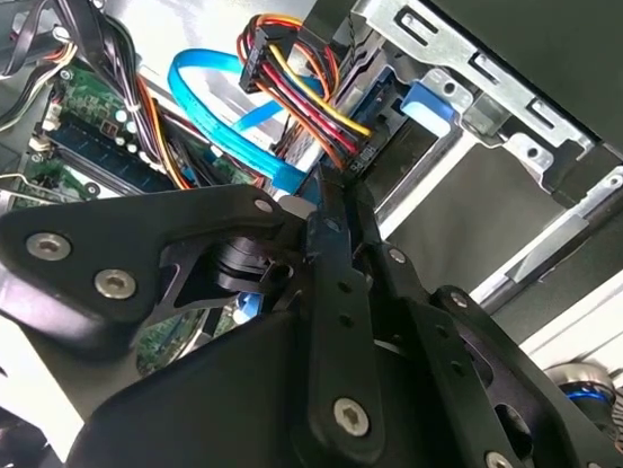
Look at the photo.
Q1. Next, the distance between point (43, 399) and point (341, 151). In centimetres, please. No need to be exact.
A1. 11 cm

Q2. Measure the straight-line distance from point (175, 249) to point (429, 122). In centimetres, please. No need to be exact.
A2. I get 9 cm.

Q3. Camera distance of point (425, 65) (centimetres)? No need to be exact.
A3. Roughly 14 cm from the viewpoint.

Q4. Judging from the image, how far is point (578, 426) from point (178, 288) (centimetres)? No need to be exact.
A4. I'd say 9 cm.

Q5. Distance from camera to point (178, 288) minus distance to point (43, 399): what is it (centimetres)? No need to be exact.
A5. Point (178, 288) is 3 cm farther back.

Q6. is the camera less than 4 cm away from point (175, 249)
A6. no

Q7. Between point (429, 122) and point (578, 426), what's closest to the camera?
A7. Point (578, 426) is nearer the lens.

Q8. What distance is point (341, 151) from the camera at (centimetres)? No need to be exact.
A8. Somewhere near 15 cm.

